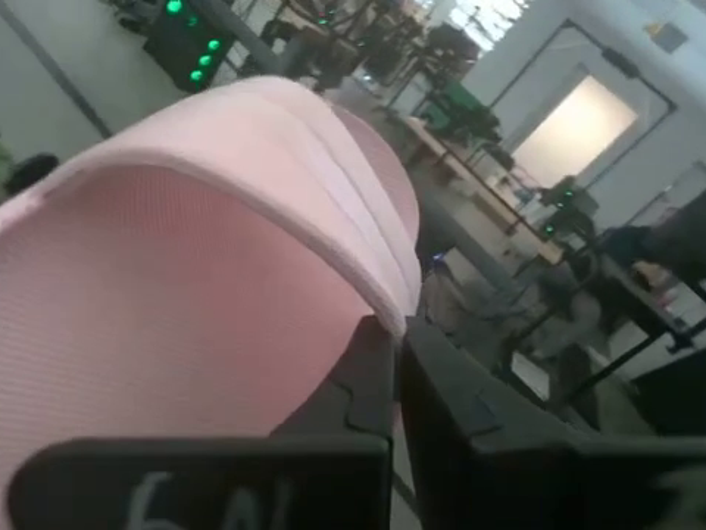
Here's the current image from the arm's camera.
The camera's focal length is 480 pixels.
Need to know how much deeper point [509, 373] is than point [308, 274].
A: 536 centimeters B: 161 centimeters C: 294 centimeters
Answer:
C
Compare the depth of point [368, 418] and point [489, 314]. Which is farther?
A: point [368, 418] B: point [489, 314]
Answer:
B
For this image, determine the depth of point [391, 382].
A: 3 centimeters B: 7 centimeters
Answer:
B
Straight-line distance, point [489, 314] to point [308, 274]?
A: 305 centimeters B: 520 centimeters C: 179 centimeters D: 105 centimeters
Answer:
A
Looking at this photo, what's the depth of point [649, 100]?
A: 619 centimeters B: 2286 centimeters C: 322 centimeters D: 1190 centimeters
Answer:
C
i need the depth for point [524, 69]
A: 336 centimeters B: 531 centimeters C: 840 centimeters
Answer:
A
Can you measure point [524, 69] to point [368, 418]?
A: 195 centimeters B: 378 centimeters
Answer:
B
